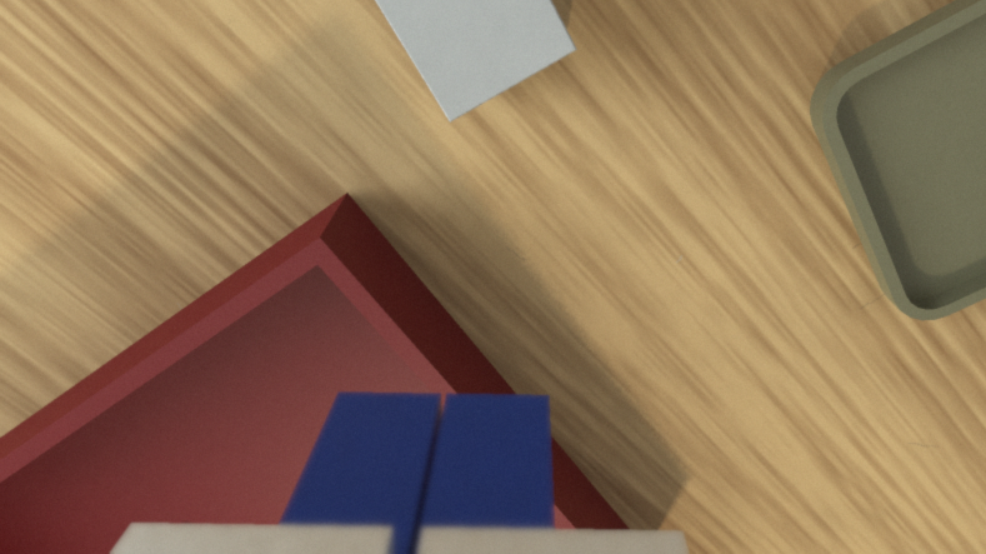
- The tray at pixel (x=954, y=145), left of the hand or right of it? Tell me briefly.
- Right!
- Does the TCP fall short of the tray at pixel (x=954, y=145) after 4 inches along its heading? Yes or no?
- yes
- Find: distance between gripper tips and the block at pixel (x=473, y=24). [inches] Tell me briefly.
- I estimate 4.7 inches.
